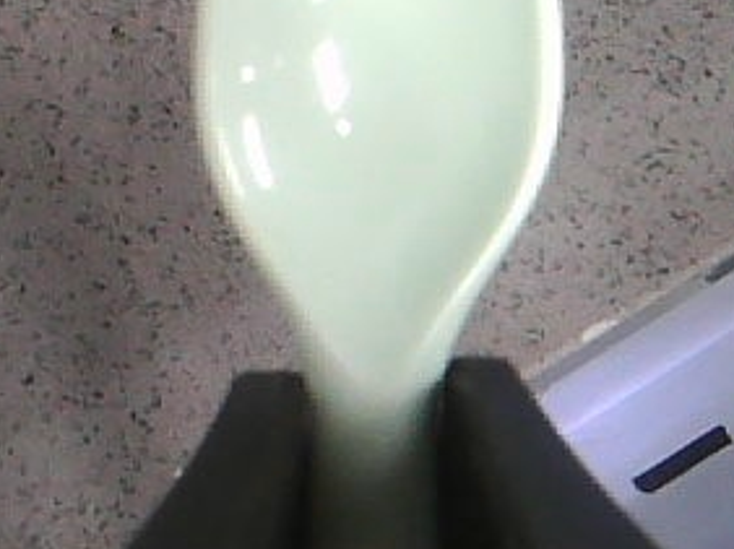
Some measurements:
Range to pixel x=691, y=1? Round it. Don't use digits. thirty-two centimetres
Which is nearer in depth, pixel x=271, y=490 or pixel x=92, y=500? pixel x=271, y=490
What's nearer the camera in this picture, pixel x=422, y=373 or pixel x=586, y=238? pixel x=422, y=373
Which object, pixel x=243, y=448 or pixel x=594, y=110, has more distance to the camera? pixel x=594, y=110
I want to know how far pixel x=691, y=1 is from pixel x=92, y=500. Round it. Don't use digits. nineteen centimetres
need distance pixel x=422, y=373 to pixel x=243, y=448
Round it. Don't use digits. two centimetres
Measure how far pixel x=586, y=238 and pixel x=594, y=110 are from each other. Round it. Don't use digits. three centimetres
